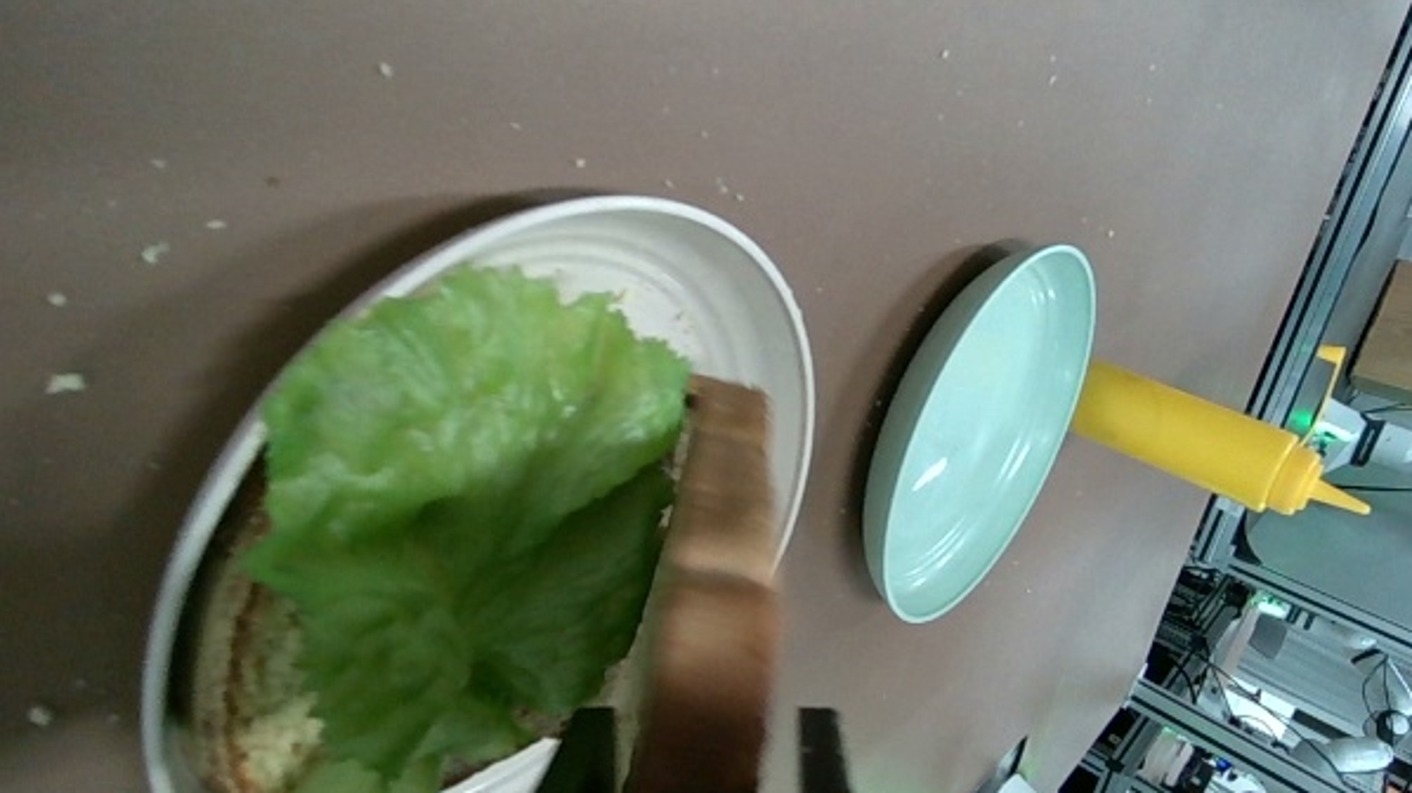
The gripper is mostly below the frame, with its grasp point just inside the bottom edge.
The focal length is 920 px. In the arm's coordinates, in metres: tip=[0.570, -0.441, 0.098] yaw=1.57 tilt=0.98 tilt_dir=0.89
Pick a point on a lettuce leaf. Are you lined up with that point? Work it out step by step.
Lettuce leaf: pixel (459, 508)
Spot straight below the gripper: (480, 583)
Error right in the image: about 0.001 m
Error up in the image: about 0.020 m
Image right, in the arm's axes = (cos(yaw), sin(yaw)) = (cos(1.57), sin(1.57)) = (0.001, 1.000)
Image up, in the arm's axes = (-sin(yaw), cos(yaw)) = (-1.000, 0.001)
Move = error right * image right + error up * image up = 0.001 * (0.001, 1.000) + 0.020 * (-1.000, 0.001) = (-0.020, 0.001) m
New position = tip + move = (0.570, -0.441) + (-0.020, 0.001) = (0.550, -0.440) m
Distance to move = sqrt((-0.020)^2 + 0.001^2) = 0.02002 m
Lined up (within 0.02 m)? 0.02002 >= 0.02, so no
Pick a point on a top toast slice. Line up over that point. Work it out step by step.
Top toast slice: pixel (711, 662)
Spot straight below the gripper: (480, 583)
Error right in the image: about -0.008 m (as if seen from straight overhead; perspective puts the point's pixel right of the landing spot)
Error up in the image: about 0.045 m (as if seen from straight overhead; perspective puts the point's pixel below the landing spot)
Image right, in the arm's axes = (cos(yaw), sin(yaw)) = (cos(1.57), sin(1.57)) = (0.001, 1.000)
Image up, in the arm's axes = (-sin(yaw), cos(yaw)) = (-1.000, 0.001)
Move = error right * image right + error up * image up = -0.008 * (0.001, 1.000) + 0.045 * (-1.000, 0.001) = (-0.045, -0.008) m
New position = tip + move = (0.570, -0.441) + (-0.045, -0.008) = (0.525, -0.449) m
Distance to move = sqrt((-0.045)^2 + (-0.008)^2) = 0.046 m
Lined up already (within 0.02 m)? 0.046 >= 0.02, so no
